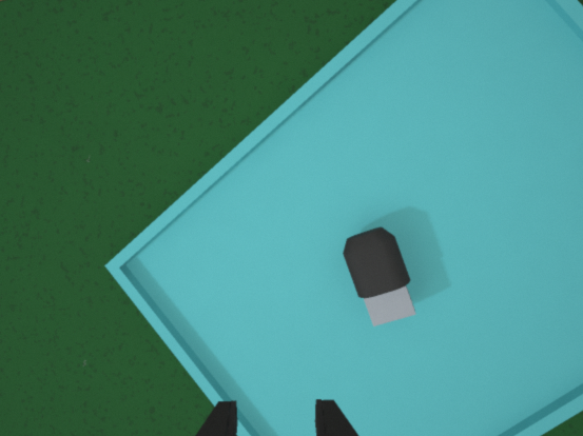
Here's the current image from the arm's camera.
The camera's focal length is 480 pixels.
Operator: How far from the camera would you say the plug @ (380, 275) is in centimeters? Format: JSON
Robot: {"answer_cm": 22.6}
Operator: Estimate the real-world distance between point (348, 351) and the plug @ (380, 275). (Unit: centimeters) Format: JSON
Robot: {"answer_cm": 5.1}
Operator: What depth does the camera see the tray @ (468, 205) at in centimeters? Format: JSON
Robot: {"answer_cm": 23.2}
Operator: distance from camera to point (205, 308) in centimeters? Format: JSON
Robot: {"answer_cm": 26.5}
Operator: Compute the depth of point (34, 145) in camera coordinates. (Unit: centimeters) Format: JSON
Robot: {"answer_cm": 27.8}
Operator: What's the depth to point (323, 176) in centimeters? Format: JSON
Robot: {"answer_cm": 24.4}
Operator: Could you estimate how far point (127, 224) is from the camera in centimeters? Format: JSON
Robot: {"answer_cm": 27.2}
